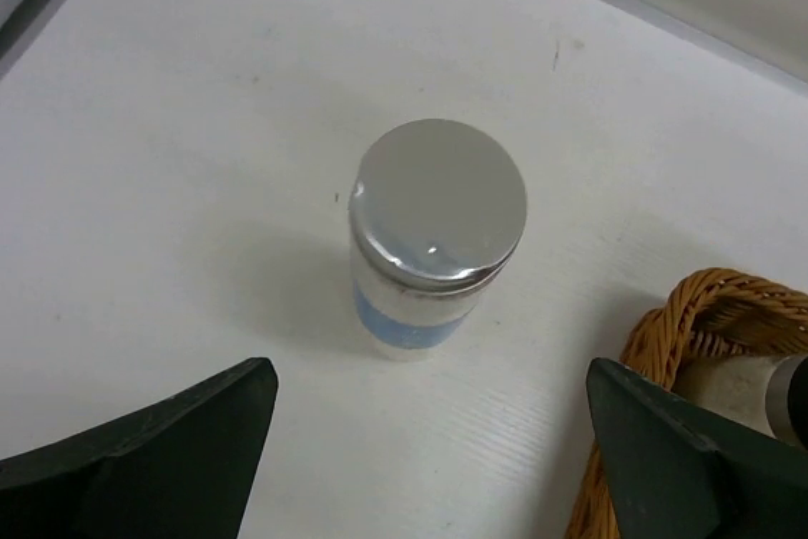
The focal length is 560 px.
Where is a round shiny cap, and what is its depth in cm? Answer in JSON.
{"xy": [439, 200], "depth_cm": 17.8}
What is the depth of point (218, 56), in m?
0.34
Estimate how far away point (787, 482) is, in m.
0.07
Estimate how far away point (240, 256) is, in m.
0.32
